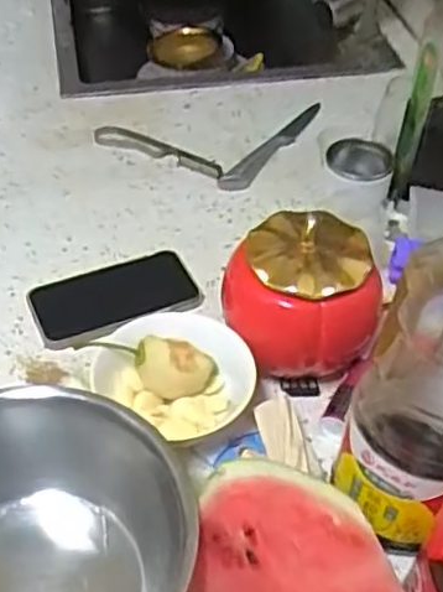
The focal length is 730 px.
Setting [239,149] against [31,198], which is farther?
[239,149]

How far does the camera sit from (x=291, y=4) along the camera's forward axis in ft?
4.284

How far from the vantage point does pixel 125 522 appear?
0.499 metres

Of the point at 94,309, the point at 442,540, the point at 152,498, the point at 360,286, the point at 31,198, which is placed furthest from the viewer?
the point at 31,198

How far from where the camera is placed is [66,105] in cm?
89.7

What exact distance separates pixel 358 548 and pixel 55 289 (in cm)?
37.6

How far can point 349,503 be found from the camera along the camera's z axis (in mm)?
464

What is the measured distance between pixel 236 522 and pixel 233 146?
0.555m

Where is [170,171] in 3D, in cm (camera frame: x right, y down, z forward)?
(-5.8, -13.8, 83.1)

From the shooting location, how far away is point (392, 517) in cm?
47.3

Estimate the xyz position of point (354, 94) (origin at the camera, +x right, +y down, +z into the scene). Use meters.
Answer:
(0.162, -0.244, 0.931)

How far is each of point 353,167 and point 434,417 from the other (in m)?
0.356

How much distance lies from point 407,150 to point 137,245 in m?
0.297

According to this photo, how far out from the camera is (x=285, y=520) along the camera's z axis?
1.367 ft

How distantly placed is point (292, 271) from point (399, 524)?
0.658 feet

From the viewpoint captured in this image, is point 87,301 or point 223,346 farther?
point 87,301

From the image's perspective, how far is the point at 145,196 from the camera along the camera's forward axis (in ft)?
2.632

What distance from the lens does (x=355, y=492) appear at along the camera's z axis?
0.482 meters

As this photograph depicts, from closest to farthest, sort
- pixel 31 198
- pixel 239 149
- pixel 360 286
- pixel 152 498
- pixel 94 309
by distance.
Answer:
pixel 152 498 → pixel 360 286 → pixel 94 309 → pixel 31 198 → pixel 239 149

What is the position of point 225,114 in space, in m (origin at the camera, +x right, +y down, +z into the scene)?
(0.004, -0.215, 0.899)

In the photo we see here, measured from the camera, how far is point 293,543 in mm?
407

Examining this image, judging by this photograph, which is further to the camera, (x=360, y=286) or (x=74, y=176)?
(x=74, y=176)

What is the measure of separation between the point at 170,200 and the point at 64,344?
231mm
